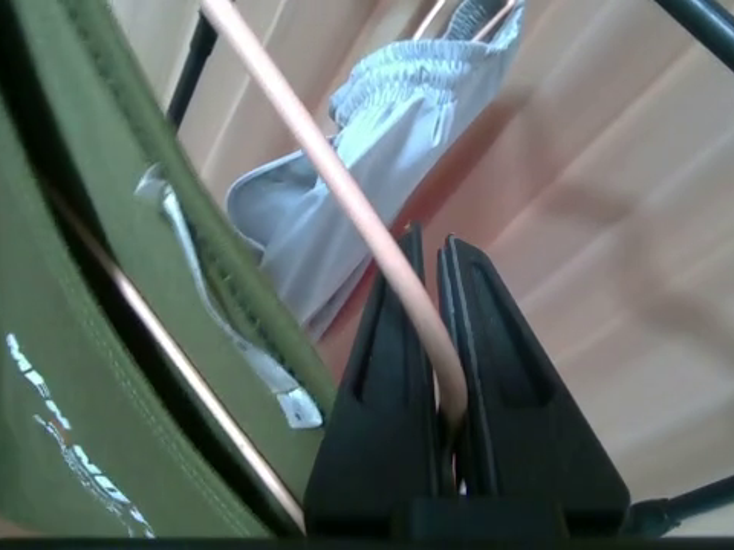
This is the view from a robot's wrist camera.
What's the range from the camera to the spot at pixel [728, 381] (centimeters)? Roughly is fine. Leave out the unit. 57
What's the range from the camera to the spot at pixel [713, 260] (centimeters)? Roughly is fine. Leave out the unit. 52
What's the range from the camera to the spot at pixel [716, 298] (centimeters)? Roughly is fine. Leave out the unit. 54
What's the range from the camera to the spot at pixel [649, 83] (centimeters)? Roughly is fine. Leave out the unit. 49
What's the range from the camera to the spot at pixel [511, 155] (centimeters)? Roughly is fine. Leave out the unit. 61
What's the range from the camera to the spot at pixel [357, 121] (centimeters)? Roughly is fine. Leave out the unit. 36
